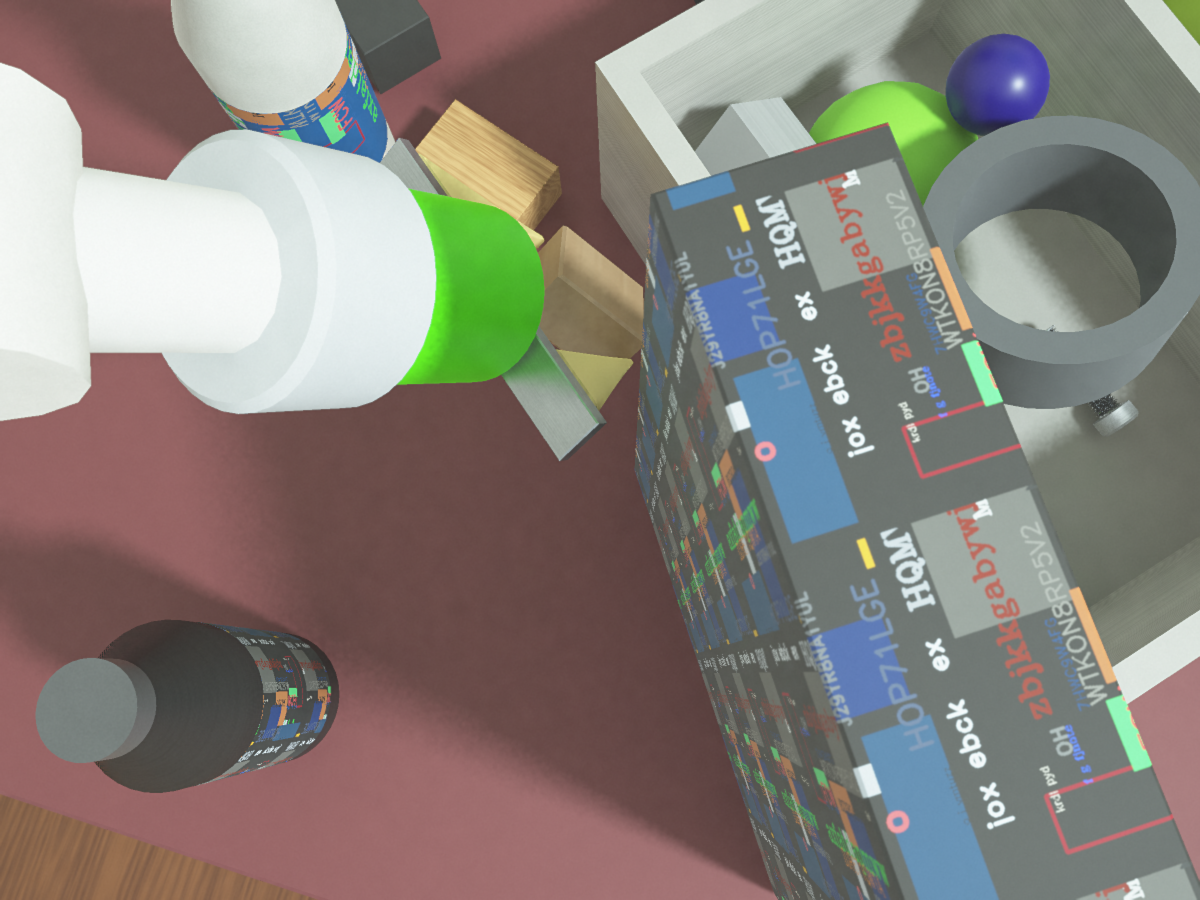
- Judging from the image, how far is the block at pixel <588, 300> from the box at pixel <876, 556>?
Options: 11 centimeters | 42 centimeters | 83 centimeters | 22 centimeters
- 22 centimeters
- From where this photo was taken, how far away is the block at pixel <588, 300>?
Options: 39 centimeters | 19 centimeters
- 39 centimeters
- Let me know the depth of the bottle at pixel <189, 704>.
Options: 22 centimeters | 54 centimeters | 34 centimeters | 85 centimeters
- 34 centimeters
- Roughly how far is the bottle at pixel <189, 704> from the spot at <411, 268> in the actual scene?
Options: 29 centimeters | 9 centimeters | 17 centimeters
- 17 centimeters
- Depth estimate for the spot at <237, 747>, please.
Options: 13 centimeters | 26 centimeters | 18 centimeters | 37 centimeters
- 37 centimeters
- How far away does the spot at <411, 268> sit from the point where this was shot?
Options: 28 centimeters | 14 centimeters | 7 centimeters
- 28 centimeters
